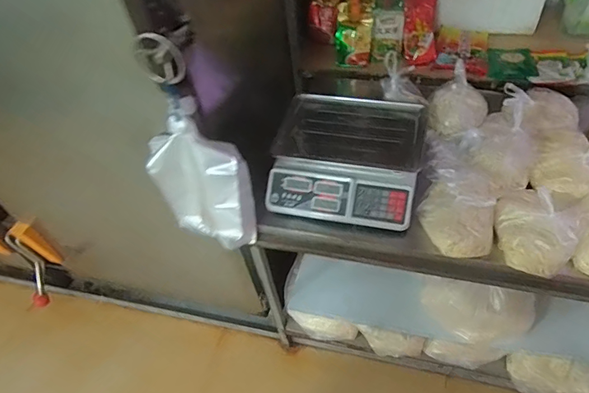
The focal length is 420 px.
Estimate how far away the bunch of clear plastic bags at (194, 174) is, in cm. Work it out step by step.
Edges: (172, 114), (250, 245)
Real span ≈ 32.7 cm
Span in pixels = sqrt((250 - 172)^2 + (245 - 114)^2) = 152 px
Distance = focal length * real span / span in pixels = 420 * 32.7 / 152 = 90.4 cm
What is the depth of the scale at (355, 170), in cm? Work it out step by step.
Edges: (271, 147), (421, 168)
Real span ≈ 35.6 cm
Span in pixels = sqrt((421 - 271)^2 + (168 - 147)^2) = 151 px
Distance = focal length * real span / span in pixels = 420 * 35.6 / 151 = 99.0 cm
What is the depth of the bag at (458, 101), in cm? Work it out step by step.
Edges: (458, 58), (458, 134)
Real span ≈ 19.1 cm
Span in pixels = 134 - 58 = 76 px
Distance = focal length * real span / span in pixels = 420 * 19.1 / 76 = 105.6 cm
